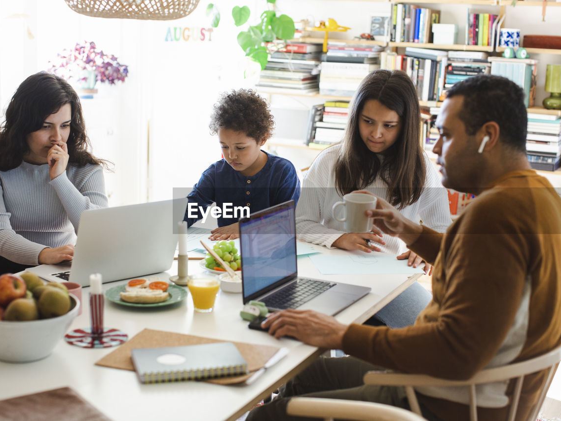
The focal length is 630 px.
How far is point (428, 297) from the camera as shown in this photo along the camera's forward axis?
6.93 ft

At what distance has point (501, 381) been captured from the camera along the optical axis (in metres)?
1.27

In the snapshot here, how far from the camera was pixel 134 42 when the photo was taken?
4371 millimetres

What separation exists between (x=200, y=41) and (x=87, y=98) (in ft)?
3.09

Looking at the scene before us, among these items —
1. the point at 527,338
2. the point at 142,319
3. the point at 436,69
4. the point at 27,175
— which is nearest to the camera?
the point at 527,338

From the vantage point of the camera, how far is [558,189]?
3.71 m

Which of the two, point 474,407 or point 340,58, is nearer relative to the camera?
point 474,407

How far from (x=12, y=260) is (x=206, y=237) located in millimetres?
649

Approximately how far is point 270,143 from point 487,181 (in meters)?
3.06

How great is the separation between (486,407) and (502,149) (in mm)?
528

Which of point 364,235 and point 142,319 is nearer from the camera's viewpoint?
point 142,319

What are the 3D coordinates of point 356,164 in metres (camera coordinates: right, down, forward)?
(0.28, -0.17, 2.34)

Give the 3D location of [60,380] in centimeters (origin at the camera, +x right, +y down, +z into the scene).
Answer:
(-41, 32, 118)

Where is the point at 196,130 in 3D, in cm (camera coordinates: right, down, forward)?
(-62, -59, 461)

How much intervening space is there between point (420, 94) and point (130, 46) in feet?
6.59

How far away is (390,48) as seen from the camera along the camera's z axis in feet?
13.3

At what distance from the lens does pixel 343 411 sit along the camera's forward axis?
1171mm

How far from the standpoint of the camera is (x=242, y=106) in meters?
2.53

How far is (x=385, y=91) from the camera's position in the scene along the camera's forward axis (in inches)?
88.1

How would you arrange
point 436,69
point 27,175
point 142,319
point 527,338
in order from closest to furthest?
point 527,338 < point 142,319 < point 27,175 < point 436,69

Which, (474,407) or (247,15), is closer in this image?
(474,407)

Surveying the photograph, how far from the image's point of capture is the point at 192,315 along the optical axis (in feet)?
5.00

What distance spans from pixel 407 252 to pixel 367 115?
20.1 inches
